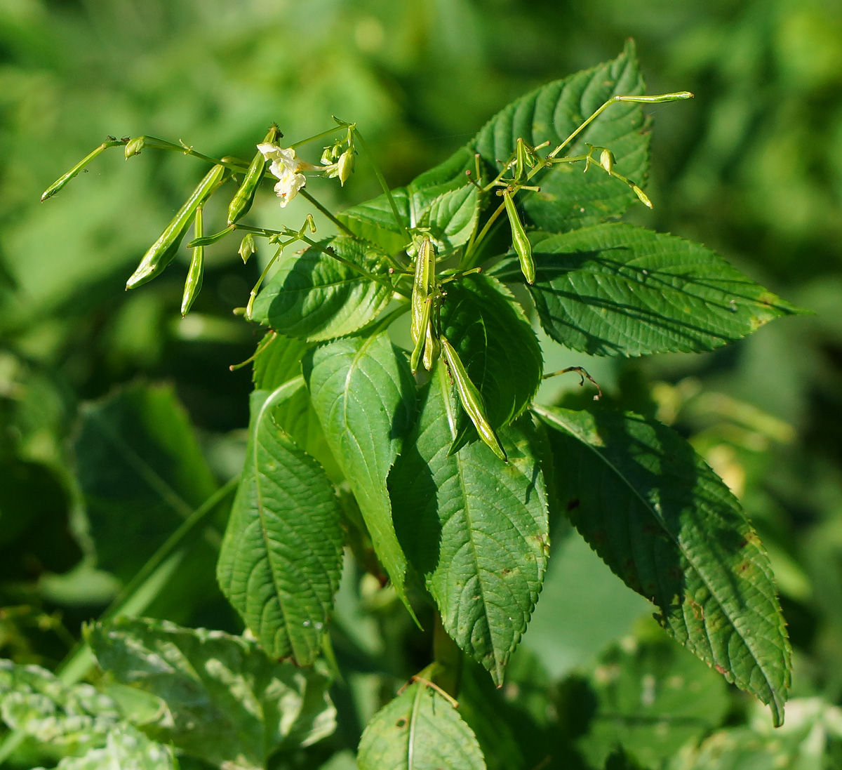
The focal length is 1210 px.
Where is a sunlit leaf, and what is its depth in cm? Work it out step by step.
Location: (640, 291)
Opposite edges: (494, 274), (795, 312)
Size in the image = √((795 − 494)² + (312 − 274)²) = 303 px
Real size ≈ 5.2 cm
Depth = focal length × real size ÷ size in the image = 1210 × 5.2 ÷ 303 = 20.8 cm
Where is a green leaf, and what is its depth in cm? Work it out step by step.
Location: (674, 541)
Opposite edges: (568, 409), (786, 695)
Size in the image = √((786 − 568)² + (695 − 409)²) = 360 px
Real size ≈ 6.1 cm
Depth = focal length × real size ÷ size in the image = 1210 × 6.1 ÷ 360 = 20.5 cm
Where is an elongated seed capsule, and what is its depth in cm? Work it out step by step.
Location: (174, 231)
Opposite edges: (133, 288), (222, 166)
Size in the image = √((222 − 133)² + (288 − 166)²) = 151 px
Real size ≈ 2.4 cm
Depth = focal length × real size ÷ size in the image = 1210 × 2.4 ÷ 151 = 19.2 cm
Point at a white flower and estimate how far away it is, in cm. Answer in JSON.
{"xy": [285, 170], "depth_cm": 19.5}
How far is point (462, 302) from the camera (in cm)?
20.2
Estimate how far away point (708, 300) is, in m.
0.206
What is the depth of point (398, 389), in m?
0.199
